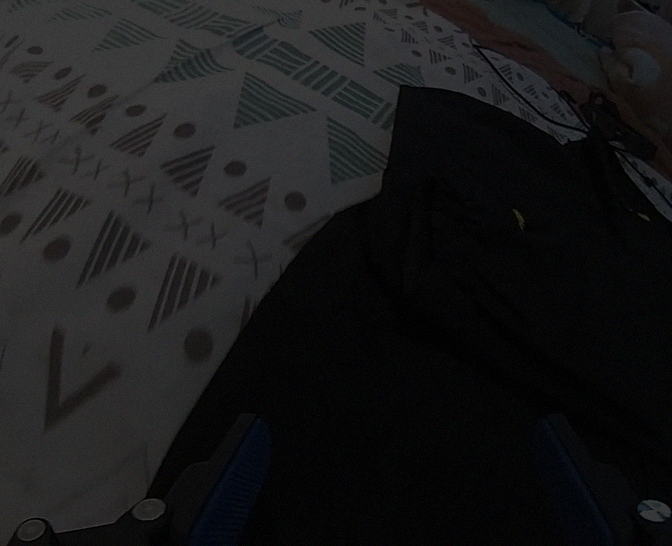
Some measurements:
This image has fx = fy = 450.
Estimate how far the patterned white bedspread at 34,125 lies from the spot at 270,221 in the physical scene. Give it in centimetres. Somewhere around 18.4 centimeters.
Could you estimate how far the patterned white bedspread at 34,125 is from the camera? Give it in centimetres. Approximately 24.0 centimeters.
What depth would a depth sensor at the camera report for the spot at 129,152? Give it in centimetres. 25.4 centimeters.
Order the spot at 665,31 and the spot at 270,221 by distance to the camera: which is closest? The closer one is the spot at 270,221.
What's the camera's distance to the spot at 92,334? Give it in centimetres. About 18.1 centimeters from the camera.
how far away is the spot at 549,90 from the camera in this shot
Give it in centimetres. Somewhere near 58.6 centimeters.
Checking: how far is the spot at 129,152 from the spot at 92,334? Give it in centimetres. It comes to 12.8 centimeters.
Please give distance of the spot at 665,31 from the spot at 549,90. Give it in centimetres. 62.9 centimeters
